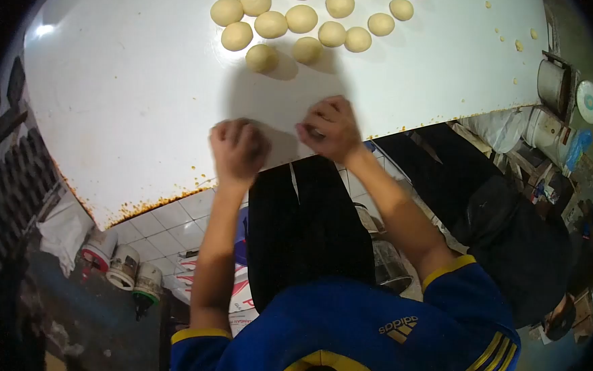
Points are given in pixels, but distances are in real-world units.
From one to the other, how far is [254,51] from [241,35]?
0.034m

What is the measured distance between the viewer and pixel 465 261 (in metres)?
0.224

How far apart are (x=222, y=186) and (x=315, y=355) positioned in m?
0.303

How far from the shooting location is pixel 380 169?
37.6cm

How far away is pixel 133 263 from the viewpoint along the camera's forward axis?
1.393 m

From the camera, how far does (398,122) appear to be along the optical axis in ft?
1.359

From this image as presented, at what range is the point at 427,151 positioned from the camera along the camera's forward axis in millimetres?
928

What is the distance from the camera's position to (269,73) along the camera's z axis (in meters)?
0.300

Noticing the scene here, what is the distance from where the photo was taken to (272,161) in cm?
39.9

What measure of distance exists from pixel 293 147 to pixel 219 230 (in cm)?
20.9

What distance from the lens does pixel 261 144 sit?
361mm

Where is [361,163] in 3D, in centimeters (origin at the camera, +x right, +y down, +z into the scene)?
(12.0, -4.0, 37.2)

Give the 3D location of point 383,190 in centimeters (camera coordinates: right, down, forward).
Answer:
(16.2, 0.9, 36.8)

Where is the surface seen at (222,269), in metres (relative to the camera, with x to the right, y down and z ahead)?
(-0.136, 0.152, 0.346)

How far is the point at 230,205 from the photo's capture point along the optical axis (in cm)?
36.9

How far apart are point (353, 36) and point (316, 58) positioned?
7.5 cm
